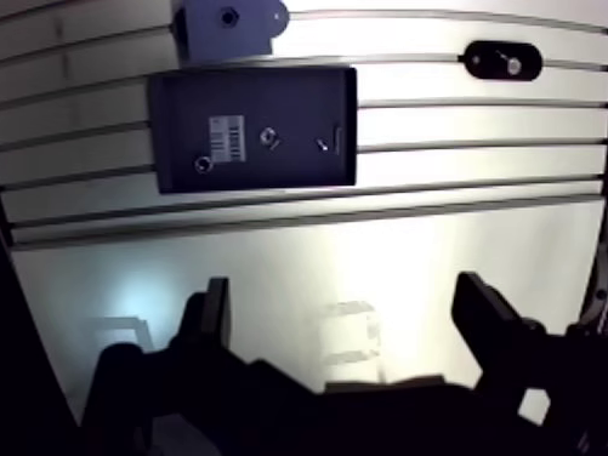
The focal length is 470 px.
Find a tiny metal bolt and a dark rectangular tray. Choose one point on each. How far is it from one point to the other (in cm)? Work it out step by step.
Tiny metal bolt: at (267, 137), depth ≈ 48.7 cm
Dark rectangular tray: at (296, 103), depth ≈ 47.3 cm
Difference in the image plane ≈ 4.6 cm
Depth difference = 48.7 - 47.3 = 1.4 cm
Straight-line distance = √(difference in the image plane² + depth difference²) = √(4.6² + 1.4²) = 4.8 cm
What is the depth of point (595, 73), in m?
0.457
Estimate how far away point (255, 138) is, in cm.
48.7
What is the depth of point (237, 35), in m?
0.385
